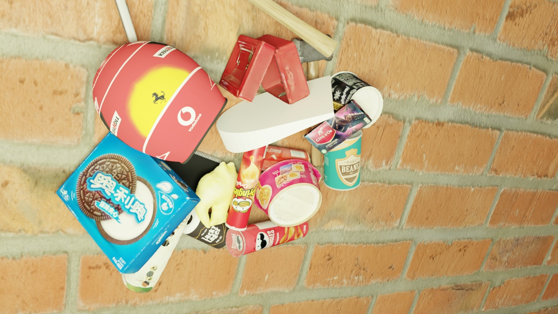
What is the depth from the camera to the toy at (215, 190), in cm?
95.5
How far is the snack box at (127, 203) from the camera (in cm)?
80.3
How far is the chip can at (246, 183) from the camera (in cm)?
92.0
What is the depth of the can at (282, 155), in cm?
99.7
